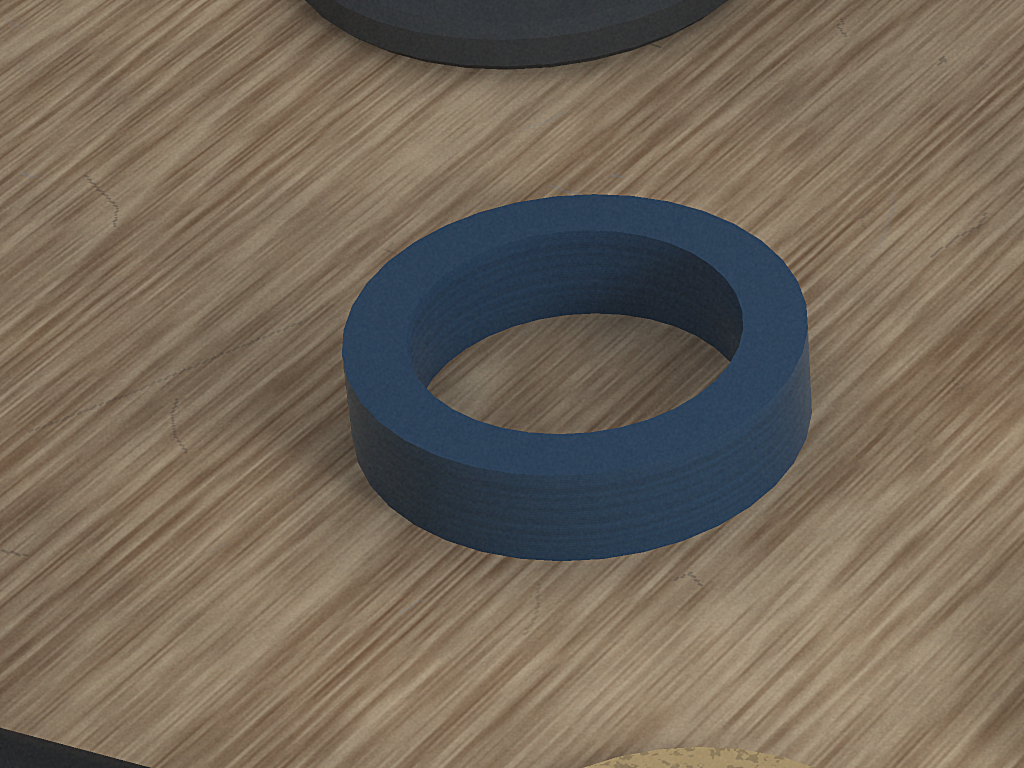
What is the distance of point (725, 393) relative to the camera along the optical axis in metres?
0.992

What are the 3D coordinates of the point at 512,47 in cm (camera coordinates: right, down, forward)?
(0.0, -8.5, 113.7)

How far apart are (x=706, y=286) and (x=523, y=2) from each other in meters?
0.136

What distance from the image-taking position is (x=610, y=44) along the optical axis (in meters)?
1.140

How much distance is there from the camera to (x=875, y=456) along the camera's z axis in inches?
39.73

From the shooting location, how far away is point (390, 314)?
3.363 feet

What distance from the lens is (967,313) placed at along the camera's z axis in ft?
3.440

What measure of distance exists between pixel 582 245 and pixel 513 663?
12.6cm

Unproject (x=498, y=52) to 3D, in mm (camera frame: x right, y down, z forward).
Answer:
(-3, -84, 1138)

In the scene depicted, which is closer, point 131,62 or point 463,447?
point 463,447

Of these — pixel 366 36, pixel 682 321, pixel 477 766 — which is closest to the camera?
pixel 477 766

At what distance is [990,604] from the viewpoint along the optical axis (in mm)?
966

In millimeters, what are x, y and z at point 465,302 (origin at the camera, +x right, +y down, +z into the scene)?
(-11, -19, 1045)

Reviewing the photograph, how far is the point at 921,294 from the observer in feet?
3.464

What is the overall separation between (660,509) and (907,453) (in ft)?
0.206

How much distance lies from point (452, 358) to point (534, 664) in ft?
0.364

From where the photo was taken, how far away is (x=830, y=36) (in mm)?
1145

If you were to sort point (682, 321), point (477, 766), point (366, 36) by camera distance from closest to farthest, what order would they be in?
1. point (477, 766)
2. point (682, 321)
3. point (366, 36)

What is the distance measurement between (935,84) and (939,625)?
206mm

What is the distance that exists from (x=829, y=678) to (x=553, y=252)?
14.6cm

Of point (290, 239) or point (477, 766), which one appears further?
point (290, 239)

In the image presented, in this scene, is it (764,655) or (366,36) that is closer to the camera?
(764,655)

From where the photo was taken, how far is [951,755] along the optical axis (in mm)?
929
